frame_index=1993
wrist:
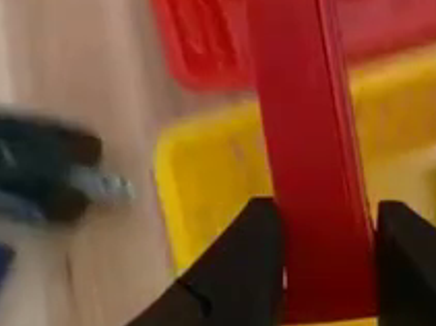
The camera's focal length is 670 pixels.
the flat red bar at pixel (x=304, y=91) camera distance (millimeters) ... 98
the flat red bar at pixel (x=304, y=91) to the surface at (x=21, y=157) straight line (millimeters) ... 128
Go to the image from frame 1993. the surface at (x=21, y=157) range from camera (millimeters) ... 205
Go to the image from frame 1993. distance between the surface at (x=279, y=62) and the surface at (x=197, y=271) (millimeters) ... 36
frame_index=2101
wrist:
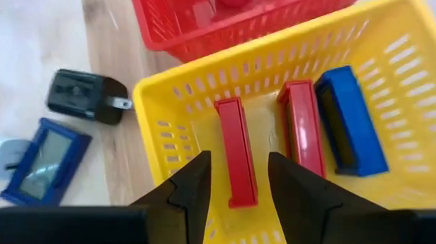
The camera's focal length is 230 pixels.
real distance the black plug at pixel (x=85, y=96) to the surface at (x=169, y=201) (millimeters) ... 121
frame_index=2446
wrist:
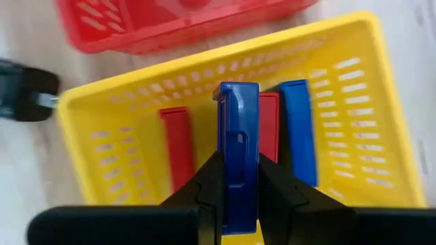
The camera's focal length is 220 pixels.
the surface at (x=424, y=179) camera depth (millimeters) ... 171
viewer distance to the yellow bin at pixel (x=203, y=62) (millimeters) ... 100
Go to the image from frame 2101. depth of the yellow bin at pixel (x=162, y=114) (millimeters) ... 132
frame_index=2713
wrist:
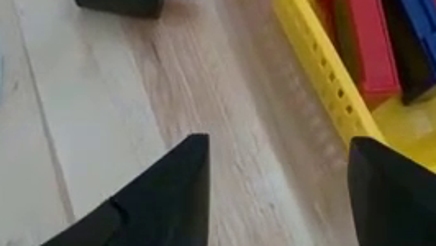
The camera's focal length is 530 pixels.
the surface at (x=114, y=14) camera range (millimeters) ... 237
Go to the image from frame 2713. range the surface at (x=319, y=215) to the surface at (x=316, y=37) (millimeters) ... 81
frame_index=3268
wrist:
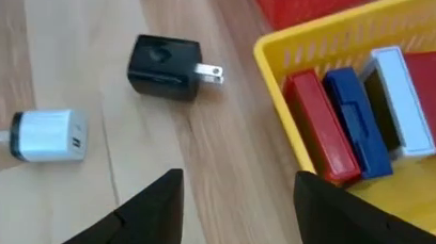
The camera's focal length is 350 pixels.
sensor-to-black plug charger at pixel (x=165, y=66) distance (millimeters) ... 202
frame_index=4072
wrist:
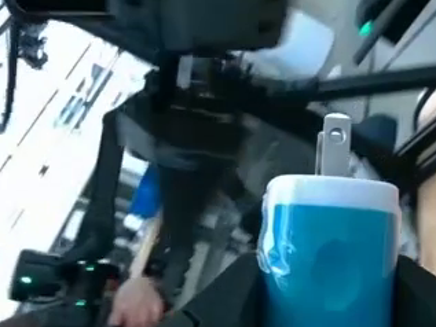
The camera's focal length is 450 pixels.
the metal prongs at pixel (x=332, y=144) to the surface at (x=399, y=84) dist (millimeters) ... 399
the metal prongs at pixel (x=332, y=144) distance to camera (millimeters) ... 102
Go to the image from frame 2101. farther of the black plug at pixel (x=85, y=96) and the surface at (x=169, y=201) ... black plug at pixel (x=85, y=96)
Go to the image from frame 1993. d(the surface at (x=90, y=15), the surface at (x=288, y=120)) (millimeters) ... 164
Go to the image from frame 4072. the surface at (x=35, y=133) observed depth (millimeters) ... 3695
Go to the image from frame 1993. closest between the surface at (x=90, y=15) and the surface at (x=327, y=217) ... surface at (x=327, y=217)
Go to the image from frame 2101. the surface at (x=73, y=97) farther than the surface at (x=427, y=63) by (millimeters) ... 34
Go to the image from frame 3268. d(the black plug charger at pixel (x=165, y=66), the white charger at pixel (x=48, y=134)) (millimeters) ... 77
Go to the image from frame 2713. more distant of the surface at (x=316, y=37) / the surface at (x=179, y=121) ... surface at (x=179, y=121)
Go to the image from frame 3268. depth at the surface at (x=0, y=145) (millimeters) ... 223
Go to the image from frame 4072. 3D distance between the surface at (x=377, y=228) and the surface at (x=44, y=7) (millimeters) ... 175
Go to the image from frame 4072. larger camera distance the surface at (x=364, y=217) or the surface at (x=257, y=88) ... surface at (x=257, y=88)
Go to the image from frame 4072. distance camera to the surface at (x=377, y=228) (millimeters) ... 86
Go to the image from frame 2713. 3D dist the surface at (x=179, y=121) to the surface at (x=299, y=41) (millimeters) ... 63
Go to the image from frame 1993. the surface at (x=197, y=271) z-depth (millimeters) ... 80
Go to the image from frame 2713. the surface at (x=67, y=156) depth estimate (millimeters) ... 225
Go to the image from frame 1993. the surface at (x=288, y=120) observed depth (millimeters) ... 99
